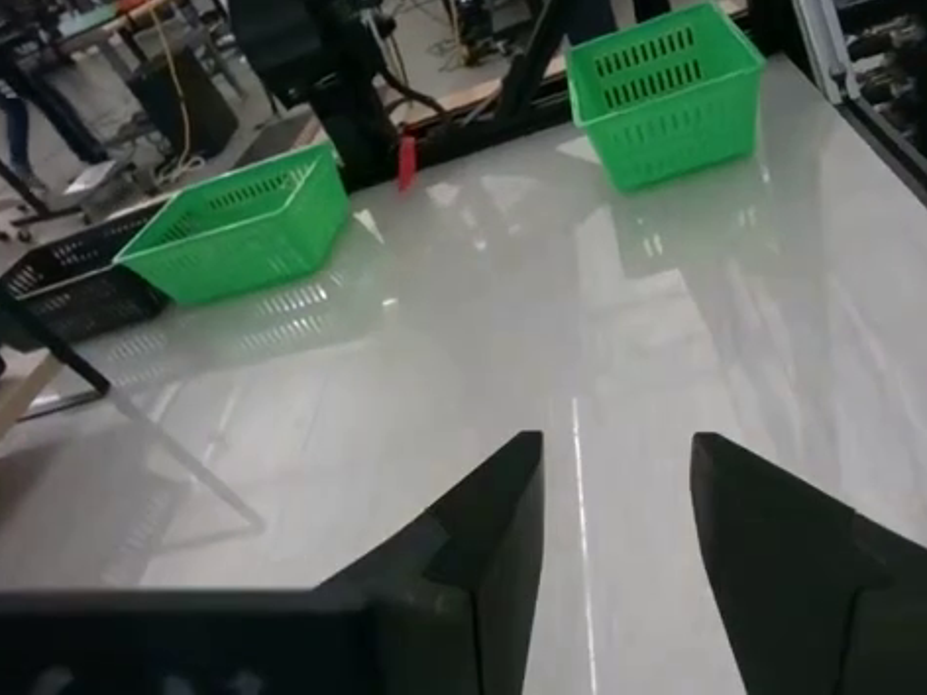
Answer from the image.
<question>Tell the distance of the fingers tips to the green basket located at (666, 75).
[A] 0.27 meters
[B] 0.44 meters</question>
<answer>B</answer>
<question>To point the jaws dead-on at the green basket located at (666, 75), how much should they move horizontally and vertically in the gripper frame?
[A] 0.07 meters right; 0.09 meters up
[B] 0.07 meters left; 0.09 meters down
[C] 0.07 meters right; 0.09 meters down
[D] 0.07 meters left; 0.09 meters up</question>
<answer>A</answer>
